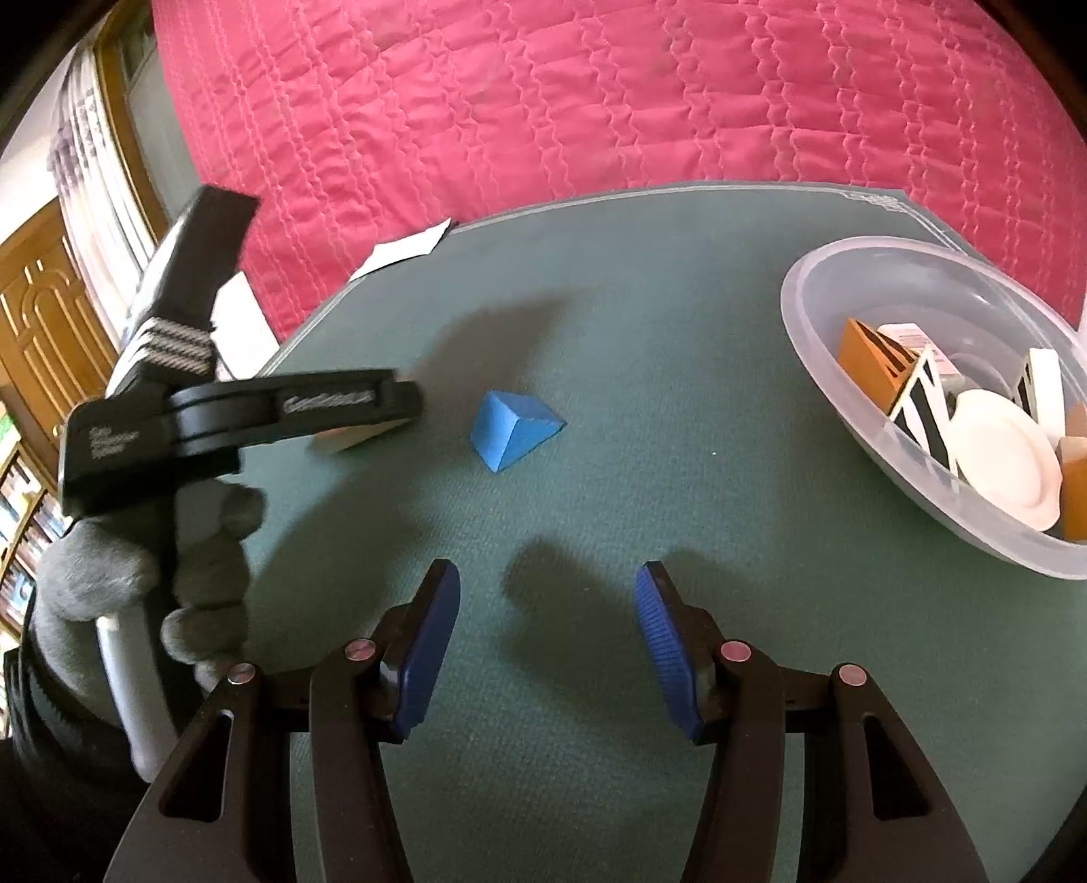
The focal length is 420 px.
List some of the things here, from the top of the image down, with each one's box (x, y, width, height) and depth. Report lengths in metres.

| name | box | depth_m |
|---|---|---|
| white paper | [349, 219, 102, 62] | 0.535 |
| orange striped block | [838, 319, 80, 95] | 0.109 |
| blue triangular block | [469, 391, 96, 81] | 0.177 |

